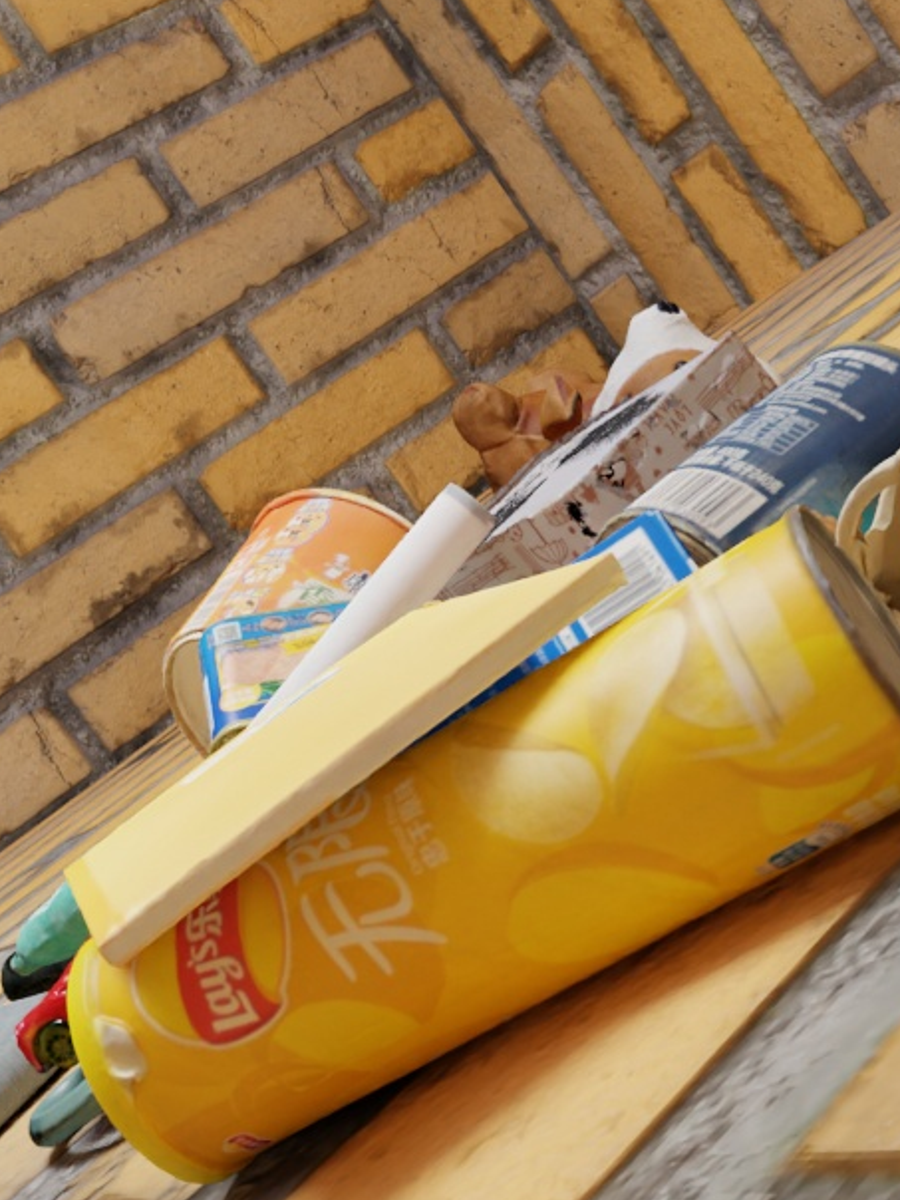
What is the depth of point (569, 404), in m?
0.996
